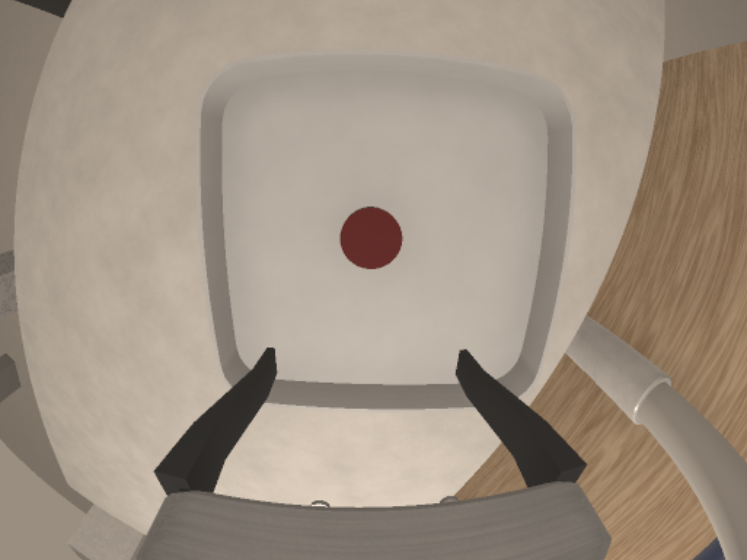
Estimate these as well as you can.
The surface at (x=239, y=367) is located 184 mm from the end effector's fingertips.
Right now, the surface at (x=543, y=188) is 226 mm from the gripper tips.
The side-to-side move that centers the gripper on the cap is 6 mm right.
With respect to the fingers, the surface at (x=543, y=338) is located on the right.
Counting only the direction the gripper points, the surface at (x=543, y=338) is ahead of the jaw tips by 78 mm.
